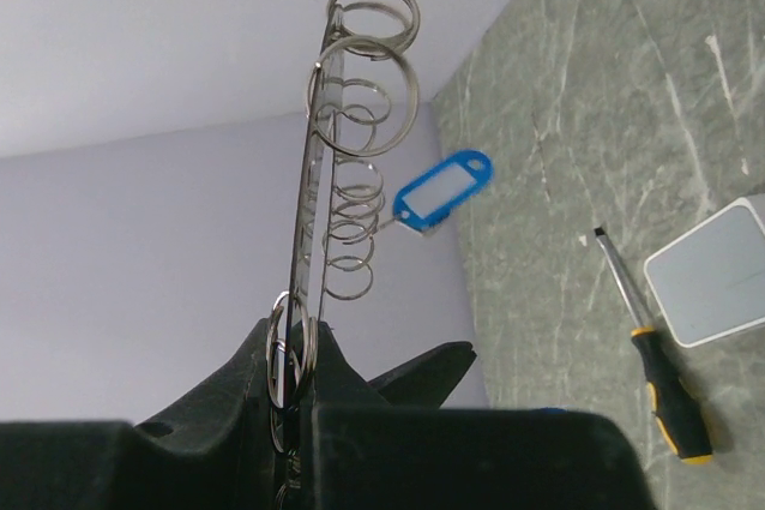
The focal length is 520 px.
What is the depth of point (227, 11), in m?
0.530
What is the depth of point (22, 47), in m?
0.542
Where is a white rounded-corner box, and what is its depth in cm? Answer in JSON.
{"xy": [733, 274], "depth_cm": 31.7}
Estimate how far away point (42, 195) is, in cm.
81.3
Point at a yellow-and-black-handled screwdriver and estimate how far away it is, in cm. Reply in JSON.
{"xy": [676, 407], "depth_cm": 38.3}
